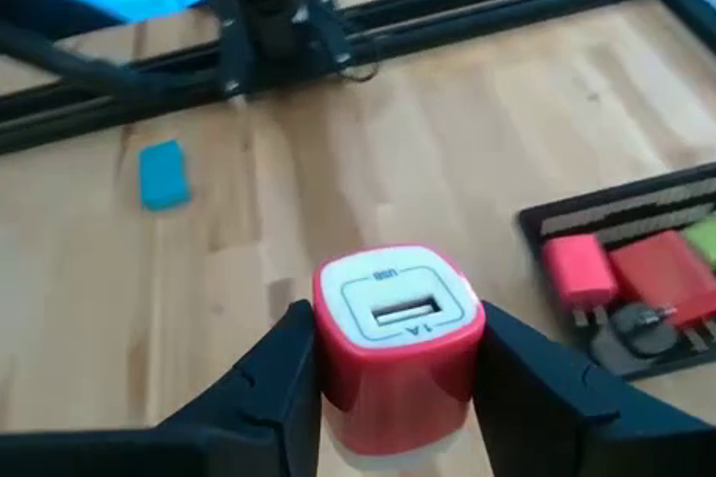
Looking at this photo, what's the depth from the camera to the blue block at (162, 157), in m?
around 0.450 m
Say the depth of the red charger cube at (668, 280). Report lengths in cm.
around 29.6 cm
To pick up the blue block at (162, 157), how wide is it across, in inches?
around 1.5 in
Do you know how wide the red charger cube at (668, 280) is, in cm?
around 5.7 cm
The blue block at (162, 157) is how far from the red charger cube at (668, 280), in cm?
around 39.9 cm
